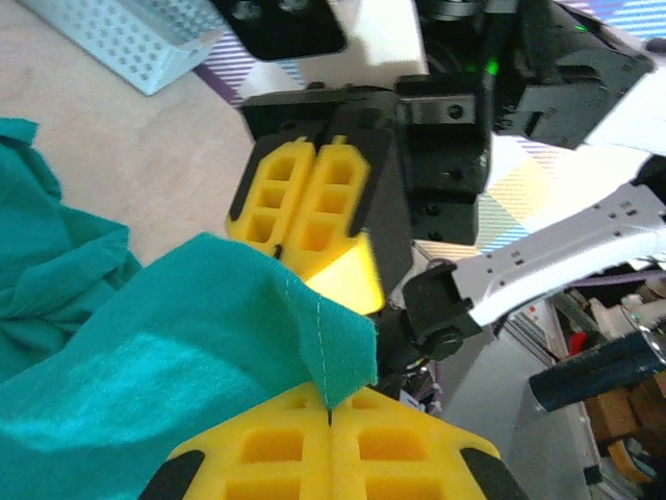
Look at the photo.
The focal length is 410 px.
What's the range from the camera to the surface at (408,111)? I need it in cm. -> 15.1cm from the camera.
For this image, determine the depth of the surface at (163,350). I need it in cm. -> 10.4cm, roughly.
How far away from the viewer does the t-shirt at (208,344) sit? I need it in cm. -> About 10.5cm from the camera.
